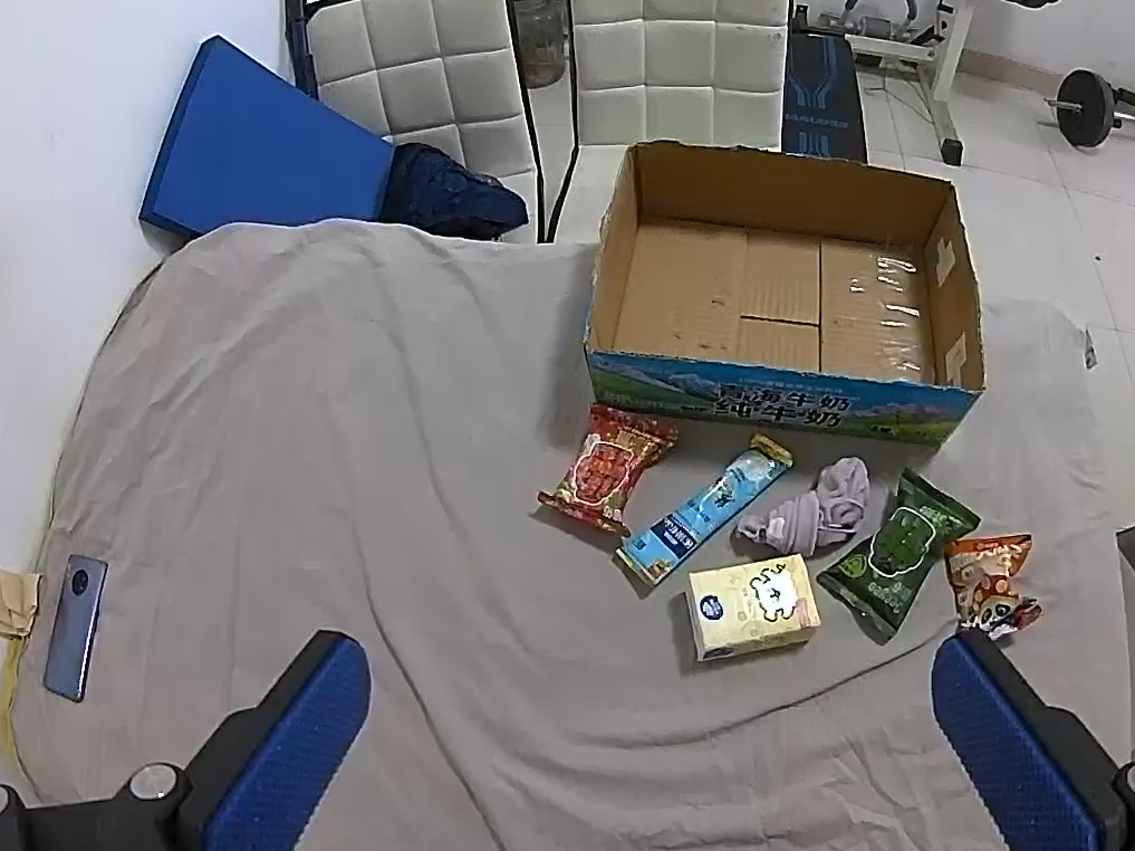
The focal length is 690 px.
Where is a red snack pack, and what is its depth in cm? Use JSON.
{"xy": [621, 447], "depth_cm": 48.6}
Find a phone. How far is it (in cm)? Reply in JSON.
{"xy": [82, 589], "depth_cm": 41.6}
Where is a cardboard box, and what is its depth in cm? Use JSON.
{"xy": [757, 286], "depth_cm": 55.5}
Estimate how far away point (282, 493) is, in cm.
47.0
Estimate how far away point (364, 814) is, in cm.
36.2
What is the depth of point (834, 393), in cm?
44.6
